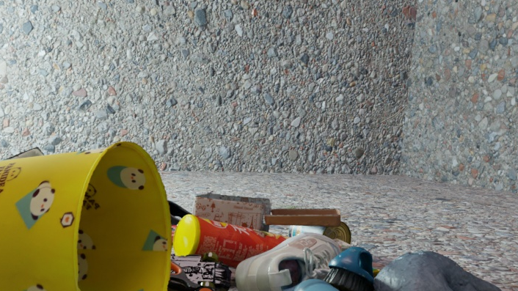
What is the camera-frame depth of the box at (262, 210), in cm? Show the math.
Opposite edges: (193, 205), (339, 223)
Actual span parallel to the image plane ≈ 26.8 cm
Apparent span = √((339 − 193)² + (223 − 205)²) = 147 px
Focal length ≈ 670 px
Distance from the camera = focal length × actual span ÷ apparent span = 670 × 26.8 ÷ 147 = 122.1 cm
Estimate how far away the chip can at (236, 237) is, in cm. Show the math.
Opposite edges: (175, 225), (276, 246)
Actual span parallel to the image plane ≈ 16.5 cm
Apparent span = √((276 − 175)² + (246 − 225)²) = 103 px
Distance from the camera = focal length × actual span ÷ apparent span = 670 × 16.5 ÷ 103 = 107.3 cm
